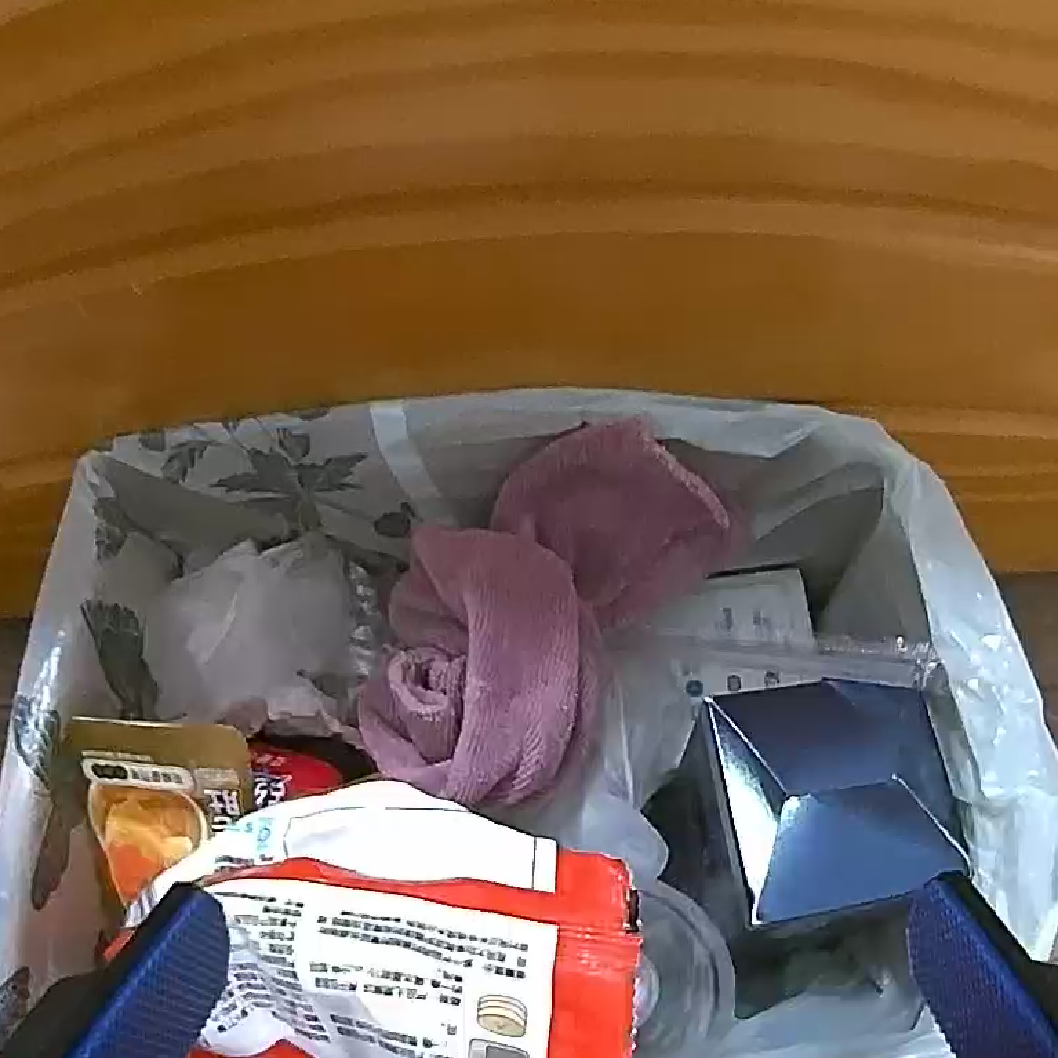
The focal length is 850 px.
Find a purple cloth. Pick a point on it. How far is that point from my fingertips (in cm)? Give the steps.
Where the fingertips would meet: pixel (578, 877), depth ≈ 12.9 cm
Purple cloth: pixel (603, 529), depth ≈ 24.4 cm
Ahead = object depth − fingertip depth = 24.4 − 12.9 = 11.5 cm
Right of the fingertips ≈ 0.8 cm
Down from the fingertips ≈ -6.9 cm
Straight-line distance = √(ahead² + right² + down²) = √(11.5² + 0.8² + (-6.9)²) = 13.4 cm
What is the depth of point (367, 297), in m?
0.190
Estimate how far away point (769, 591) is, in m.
0.294
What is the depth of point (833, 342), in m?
0.210
